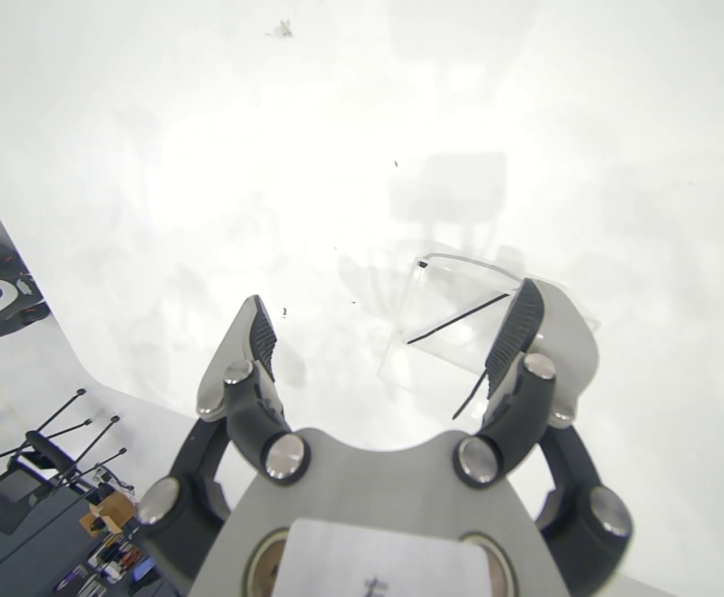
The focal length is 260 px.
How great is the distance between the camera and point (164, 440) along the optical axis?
2.191 meters

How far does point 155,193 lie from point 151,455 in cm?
343.8

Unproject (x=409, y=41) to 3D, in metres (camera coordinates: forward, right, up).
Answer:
(0.134, 0.014, 0.127)

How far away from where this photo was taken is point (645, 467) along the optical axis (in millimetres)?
177

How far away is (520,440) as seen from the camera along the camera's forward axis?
0.205ft

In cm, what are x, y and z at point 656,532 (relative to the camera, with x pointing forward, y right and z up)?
(19.2, 21.2, -19.6)

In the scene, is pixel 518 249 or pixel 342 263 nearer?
pixel 518 249

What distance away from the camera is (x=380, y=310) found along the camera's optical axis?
0.202 m

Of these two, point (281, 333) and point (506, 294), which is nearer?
point (506, 294)

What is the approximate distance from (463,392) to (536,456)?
0.078 metres

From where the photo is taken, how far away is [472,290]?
172mm

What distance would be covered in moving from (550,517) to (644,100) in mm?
168

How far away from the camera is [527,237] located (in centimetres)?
14.9

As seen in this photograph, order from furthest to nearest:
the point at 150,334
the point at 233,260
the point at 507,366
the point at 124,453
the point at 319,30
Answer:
the point at 124,453
the point at 150,334
the point at 233,260
the point at 319,30
the point at 507,366

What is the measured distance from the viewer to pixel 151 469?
2.546m

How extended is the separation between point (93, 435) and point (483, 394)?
4228mm

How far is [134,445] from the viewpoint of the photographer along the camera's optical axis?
8.005ft

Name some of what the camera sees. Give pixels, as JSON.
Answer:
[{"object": "black zip tie", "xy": [471, 312]}]
